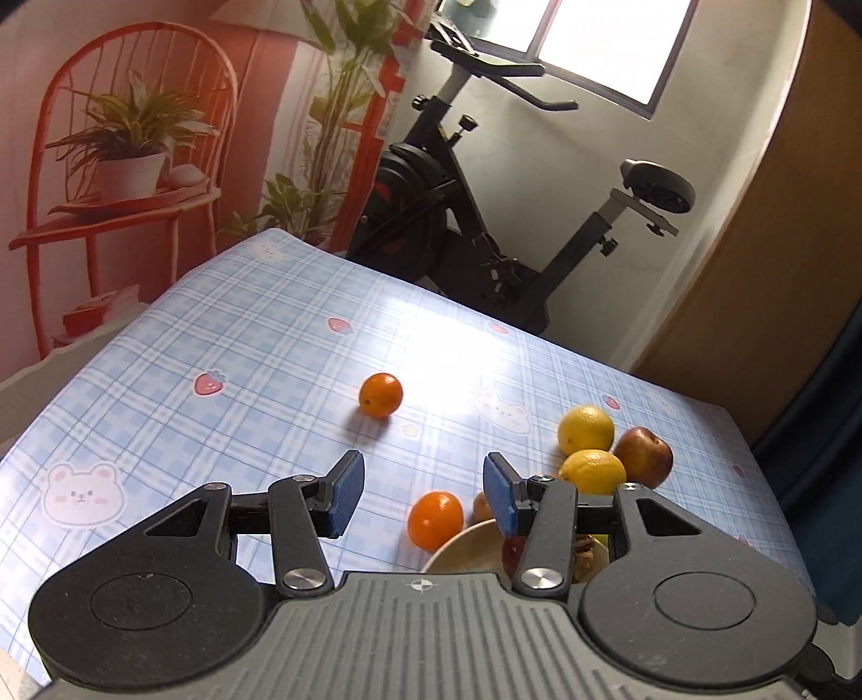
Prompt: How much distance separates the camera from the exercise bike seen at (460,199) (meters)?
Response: Approximately 1.079 meters

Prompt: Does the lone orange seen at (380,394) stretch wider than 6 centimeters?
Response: No

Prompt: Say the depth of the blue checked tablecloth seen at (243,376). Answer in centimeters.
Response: Approximately 31.4 centimeters

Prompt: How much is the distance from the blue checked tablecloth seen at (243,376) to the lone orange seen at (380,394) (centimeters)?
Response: Approximately 11.9 centimeters

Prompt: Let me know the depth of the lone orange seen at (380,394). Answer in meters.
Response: Approximately 0.314 meters

